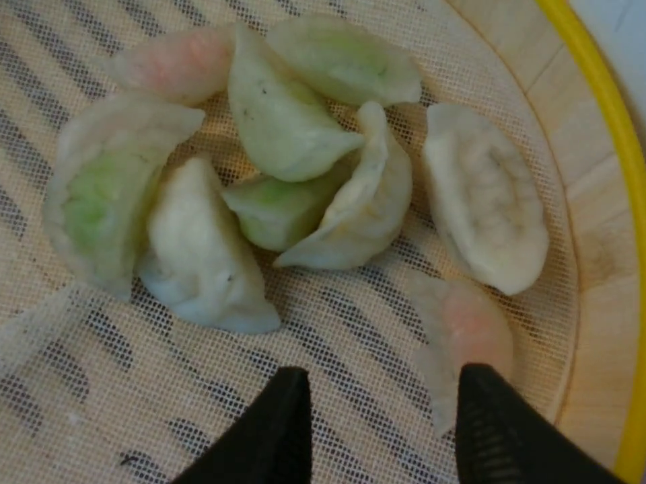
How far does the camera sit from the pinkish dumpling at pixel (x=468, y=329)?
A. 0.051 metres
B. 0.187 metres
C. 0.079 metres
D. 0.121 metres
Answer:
B.
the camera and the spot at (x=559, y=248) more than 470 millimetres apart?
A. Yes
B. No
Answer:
B.
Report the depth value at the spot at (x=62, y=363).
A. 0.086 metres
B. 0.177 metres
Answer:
B.
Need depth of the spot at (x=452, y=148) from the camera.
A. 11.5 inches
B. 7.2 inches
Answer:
B.
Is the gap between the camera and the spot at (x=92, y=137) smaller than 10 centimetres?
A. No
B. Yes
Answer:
A.
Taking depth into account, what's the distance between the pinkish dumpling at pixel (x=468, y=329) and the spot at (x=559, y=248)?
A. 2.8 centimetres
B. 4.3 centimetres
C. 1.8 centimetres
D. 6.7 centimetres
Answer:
B.
